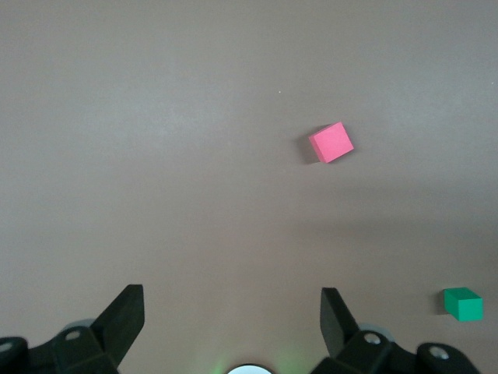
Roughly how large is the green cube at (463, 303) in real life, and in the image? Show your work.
True size ≈ 7.0 cm
Edge pixels: (463, 287), (463, 320)
Apparent size = 320 − 287 = 33 px
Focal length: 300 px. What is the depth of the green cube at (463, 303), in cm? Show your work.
Depth = focal length × true size / apparent size = 300 × 7.0 / 33 = 63.6 cm
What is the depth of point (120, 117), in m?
0.65
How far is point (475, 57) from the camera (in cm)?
60.6
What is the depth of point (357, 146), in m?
0.64
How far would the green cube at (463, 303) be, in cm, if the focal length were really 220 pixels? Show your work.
Depth = focal length × true size / apparent size = 220 × 7.0 / 33 = 46.7 cm
